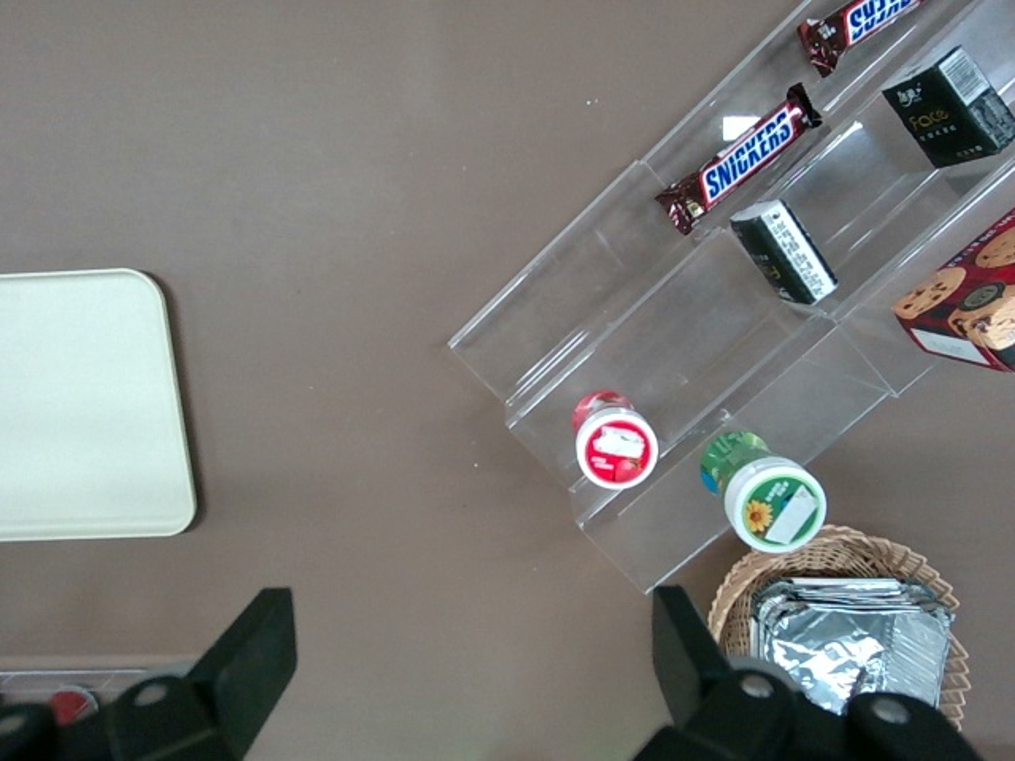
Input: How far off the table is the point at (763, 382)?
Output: Its height is 0.147 m.
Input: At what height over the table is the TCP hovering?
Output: The tips are 0.431 m up.
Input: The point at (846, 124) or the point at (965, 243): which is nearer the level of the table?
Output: It's the point at (846, 124).
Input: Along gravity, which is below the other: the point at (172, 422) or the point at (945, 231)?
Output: It's the point at (172, 422).
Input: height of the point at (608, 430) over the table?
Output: Its height is 0.173 m.
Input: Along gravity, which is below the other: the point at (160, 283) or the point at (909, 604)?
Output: It's the point at (160, 283).
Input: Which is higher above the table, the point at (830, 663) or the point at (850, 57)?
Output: The point at (830, 663) is higher.
